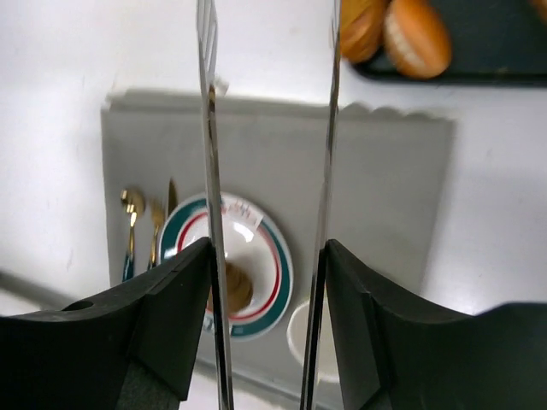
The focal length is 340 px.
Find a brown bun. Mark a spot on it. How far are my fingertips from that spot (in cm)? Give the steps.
Where the fingertips would meet: pixel (267, 245), depth: about 14.9 cm
Brown bun: pixel (416, 38), depth: about 29.5 cm
Ahead = object depth - fingertip depth = 29.5 - 14.9 = 14.6 cm
Right of the fingertips: about 12.6 cm
Down from the fingertips: about -16.5 cm
Total distance = sqrt(ahead^2 + right^2 + down^2) = sqrt(14.6^2 + 12.6^2 + (-16.5)^2) = 25.4 cm
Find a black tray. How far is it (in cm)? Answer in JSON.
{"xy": [498, 36], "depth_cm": 31.6}
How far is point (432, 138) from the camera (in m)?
0.338
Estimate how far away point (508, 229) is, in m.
0.340
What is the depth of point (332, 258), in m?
0.125
